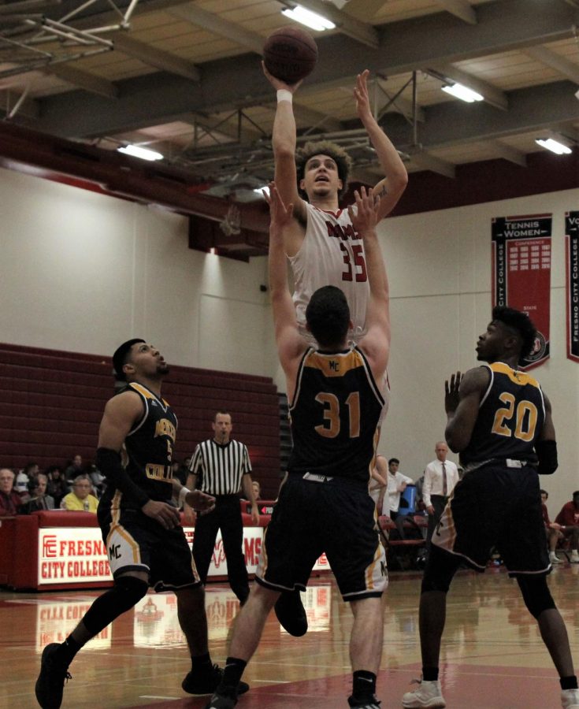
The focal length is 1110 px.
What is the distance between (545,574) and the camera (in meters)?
5.16

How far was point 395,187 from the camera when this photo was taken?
5.27 meters

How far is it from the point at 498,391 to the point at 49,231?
17.4 metres

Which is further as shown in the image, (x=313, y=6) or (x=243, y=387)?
(x=243, y=387)

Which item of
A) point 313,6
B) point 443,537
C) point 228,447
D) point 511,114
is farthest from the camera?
point 511,114

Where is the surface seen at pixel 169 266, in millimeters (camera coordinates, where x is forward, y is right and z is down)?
(24188, -2603, -1910)

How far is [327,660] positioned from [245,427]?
1751 centimetres

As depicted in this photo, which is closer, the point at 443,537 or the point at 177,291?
the point at 443,537

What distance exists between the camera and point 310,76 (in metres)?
17.7

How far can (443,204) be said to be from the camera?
24719mm

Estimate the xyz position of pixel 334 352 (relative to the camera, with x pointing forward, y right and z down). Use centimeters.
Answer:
(451, 18, -1)

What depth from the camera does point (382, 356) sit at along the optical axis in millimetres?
4535

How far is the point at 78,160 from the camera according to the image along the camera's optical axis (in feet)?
68.5

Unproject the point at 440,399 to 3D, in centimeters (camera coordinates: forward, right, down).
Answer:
(2423, 329, 99)

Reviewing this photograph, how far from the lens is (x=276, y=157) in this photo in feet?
16.4

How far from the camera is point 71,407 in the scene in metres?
21.0

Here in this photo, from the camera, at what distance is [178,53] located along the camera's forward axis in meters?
18.5

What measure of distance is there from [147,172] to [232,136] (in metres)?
1.96

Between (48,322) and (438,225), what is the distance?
8.88 metres

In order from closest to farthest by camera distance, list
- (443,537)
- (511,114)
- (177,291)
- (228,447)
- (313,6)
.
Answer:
(443,537)
(228,447)
(313,6)
(511,114)
(177,291)

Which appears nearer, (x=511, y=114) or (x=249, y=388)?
(x=511, y=114)

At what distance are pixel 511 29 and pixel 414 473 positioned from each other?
10.9 metres

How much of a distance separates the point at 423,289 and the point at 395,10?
9.06 metres
